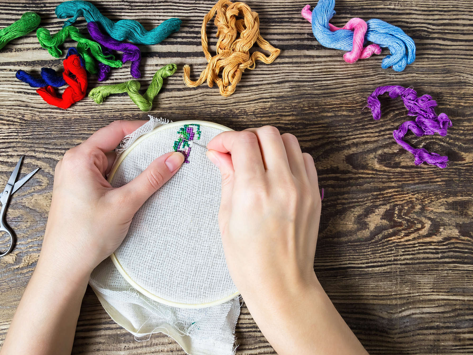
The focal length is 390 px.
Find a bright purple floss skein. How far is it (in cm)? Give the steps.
Pixel: (417, 125)
Endpoints: (385, 86), (447, 160)
Size in the image = sqrt((447 - 385)**2 + (160 - 86)**2) = 97 px
Real size ~ 9.4 cm
Depth = focal length * real size / size in the image = 390 * 9.4 / 97 = 37.8 cm
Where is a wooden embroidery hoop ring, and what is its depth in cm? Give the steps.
Pixel: (112, 254)
Endpoints: (158, 126), (168, 305)
Size in the image = sqrt((168 - 158)**2 + (305 - 126)**2) = 179 px
Real size ~ 15.7 cm
Depth = focal length * real size / size in the image = 390 * 15.7 / 179 = 34.2 cm
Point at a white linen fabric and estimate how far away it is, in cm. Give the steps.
Pixel: (172, 251)
Endpoints: (160, 118), (187, 353)
Size in the image = sqrt((187 - 160)**2 + (353 - 118)**2) = 237 px
Real size ~ 20.7 cm
Depth = focal length * real size / size in the image = 390 * 20.7 / 237 = 34.1 cm
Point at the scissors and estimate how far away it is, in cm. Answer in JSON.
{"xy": [4, 207], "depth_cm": 37.7}
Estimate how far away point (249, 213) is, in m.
0.289
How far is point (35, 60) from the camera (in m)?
0.396
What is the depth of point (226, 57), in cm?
37.7
